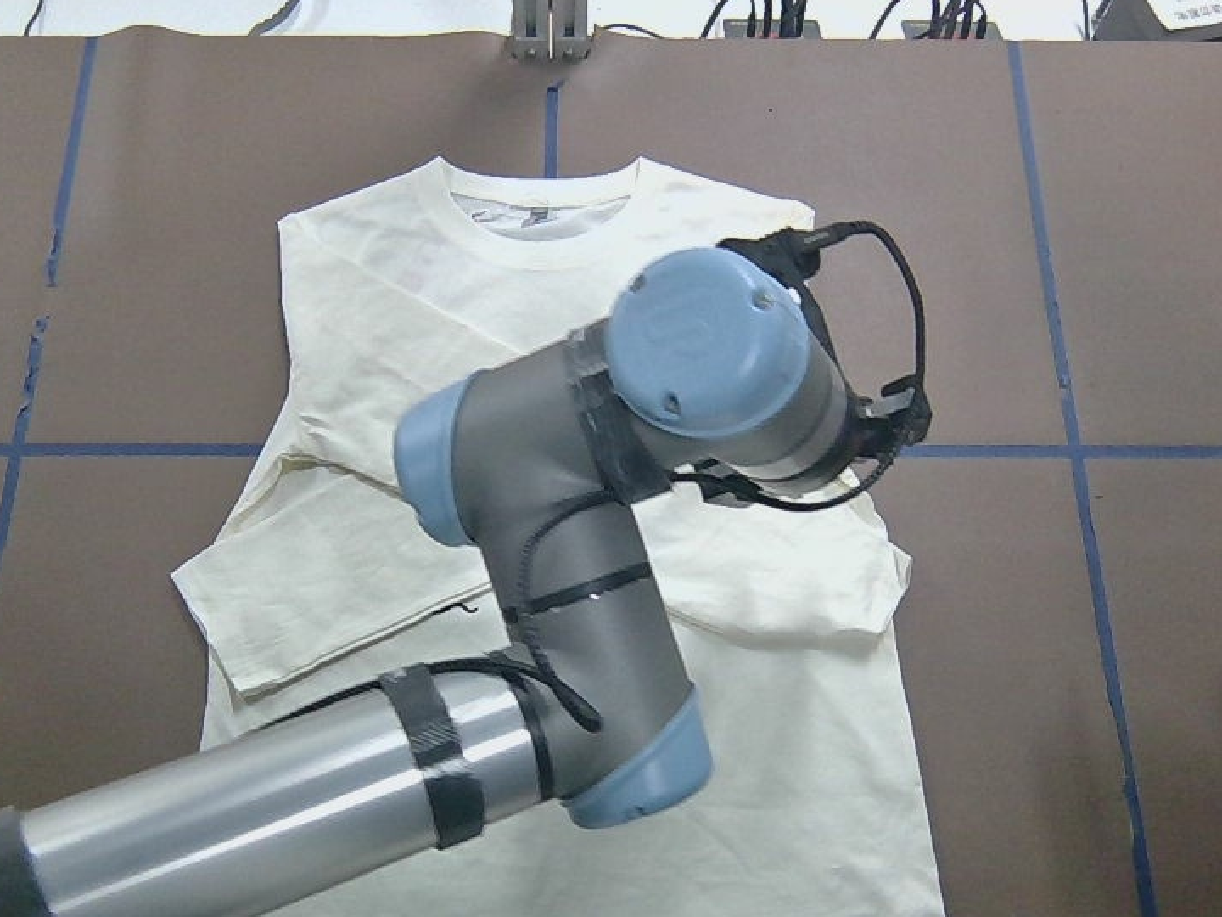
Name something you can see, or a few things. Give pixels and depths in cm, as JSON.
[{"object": "aluminium frame post", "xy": [550, 22], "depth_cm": 99.1}]
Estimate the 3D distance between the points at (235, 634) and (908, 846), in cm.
48.4
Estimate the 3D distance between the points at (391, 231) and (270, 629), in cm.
35.0
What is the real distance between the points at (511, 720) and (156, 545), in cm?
45.9
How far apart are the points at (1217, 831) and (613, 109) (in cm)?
73.5
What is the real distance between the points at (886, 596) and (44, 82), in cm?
82.9
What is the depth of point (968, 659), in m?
0.843
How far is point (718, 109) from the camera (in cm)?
102.0
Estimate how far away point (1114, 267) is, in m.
0.971
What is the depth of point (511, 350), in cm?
92.7
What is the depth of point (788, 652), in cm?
83.2
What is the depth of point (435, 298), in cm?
93.9
